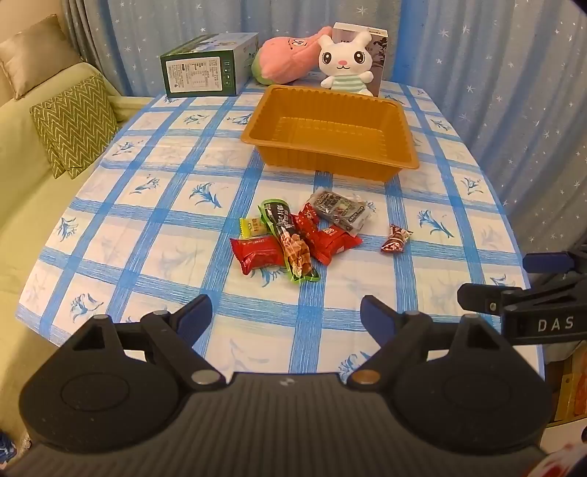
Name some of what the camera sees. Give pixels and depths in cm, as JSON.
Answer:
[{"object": "green box", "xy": [206, 69], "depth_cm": 56.9}, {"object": "empty golden plastic tray", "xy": [399, 165], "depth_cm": 36.6}, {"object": "pink plush", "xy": [289, 59], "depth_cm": 59.1}, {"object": "white rabbit plush", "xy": [349, 62], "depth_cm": 50.7}]

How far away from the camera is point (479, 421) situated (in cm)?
3.6

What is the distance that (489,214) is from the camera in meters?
0.40

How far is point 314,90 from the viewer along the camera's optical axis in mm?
495

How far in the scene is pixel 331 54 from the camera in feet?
1.69

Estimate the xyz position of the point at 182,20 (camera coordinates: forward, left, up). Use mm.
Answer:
(806, 426, 863)

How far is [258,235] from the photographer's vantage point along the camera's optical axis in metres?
0.36

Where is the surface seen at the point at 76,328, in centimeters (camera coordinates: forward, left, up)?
(26.5, 27.6, -12.6)

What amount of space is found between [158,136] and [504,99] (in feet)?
3.21

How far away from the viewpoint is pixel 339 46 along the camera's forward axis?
19.90 inches

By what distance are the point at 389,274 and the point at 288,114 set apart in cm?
38.5

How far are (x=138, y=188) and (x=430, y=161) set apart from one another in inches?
21.53

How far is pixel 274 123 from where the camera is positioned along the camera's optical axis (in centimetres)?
51.1

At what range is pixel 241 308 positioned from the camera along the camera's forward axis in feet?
0.99

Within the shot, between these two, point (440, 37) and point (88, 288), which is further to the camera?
point (440, 37)

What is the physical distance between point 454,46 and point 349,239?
2.491 ft

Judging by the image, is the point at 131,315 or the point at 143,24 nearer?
the point at 131,315

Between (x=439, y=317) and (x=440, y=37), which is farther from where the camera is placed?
(x=440, y=37)
